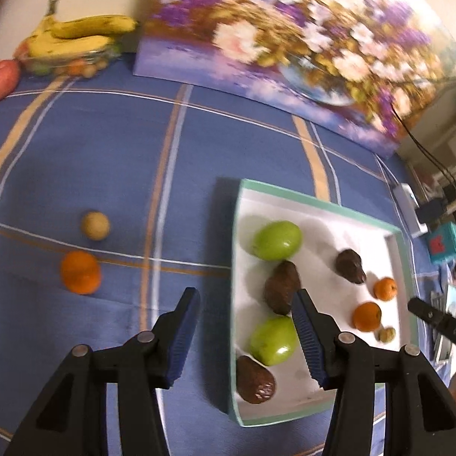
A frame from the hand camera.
If x runs from the photo's left edge rightward, is the green fruit @ (x=278, y=241)'s x minus the flower painting @ (x=347, y=49)'s x negative?
A. yes
B. no
Answer: A.
If this scene were split into depth-ordered layers for compositing, would the layer for the flower painting @ (x=347, y=49) sit below the layer for the small yellow-green fruit @ (x=94, y=222)?
A. no
B. yes
Answer: B.
If the dark avocado @ (x=282, y=283) and the small yellow-green fruit @ (x=94, y=222) are sorted by x with reverse=False, which ends up last, the small yellow-green fruit @ (x=94, y=222) or the dark avocado @ (x=282, y=283)?
A. the small yellow-green fruit
B. the dark avocado
Answer: B.
To find the small yellow-green fruit @ (x=94, y=222) in the image after spotting the dark avocado @ (x=282, y=283), should I look right or left?
A. left
B. right
Answer: A.
